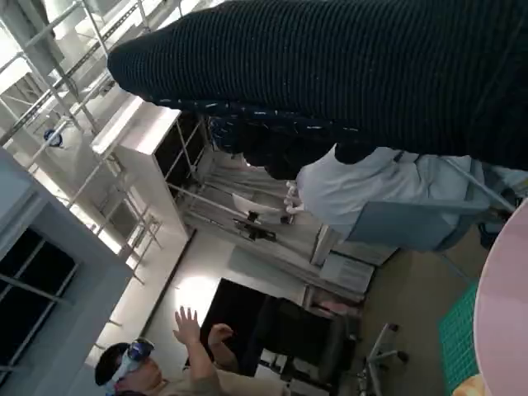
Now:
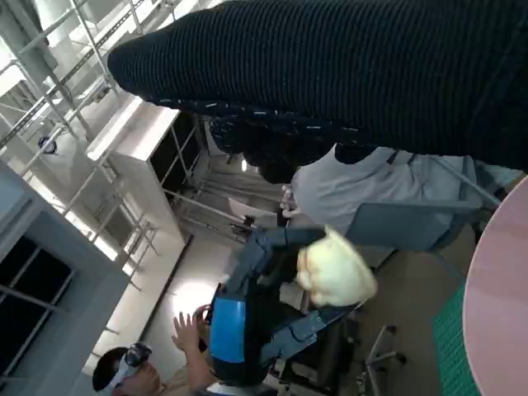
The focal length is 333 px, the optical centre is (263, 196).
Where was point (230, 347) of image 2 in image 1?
moved
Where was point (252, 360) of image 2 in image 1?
moved
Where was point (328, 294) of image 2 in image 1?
moved
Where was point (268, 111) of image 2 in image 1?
on the gripper
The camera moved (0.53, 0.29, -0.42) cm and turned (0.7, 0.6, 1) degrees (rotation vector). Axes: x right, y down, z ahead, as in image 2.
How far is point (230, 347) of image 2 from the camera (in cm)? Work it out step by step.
Same point in image 1: it moved, so can't triangulate
Depth ≈ 24.5 cm
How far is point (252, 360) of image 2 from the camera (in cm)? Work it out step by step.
Same point in image 1: it moved, so can't triangulate
Depth ≈ 25.2 cm
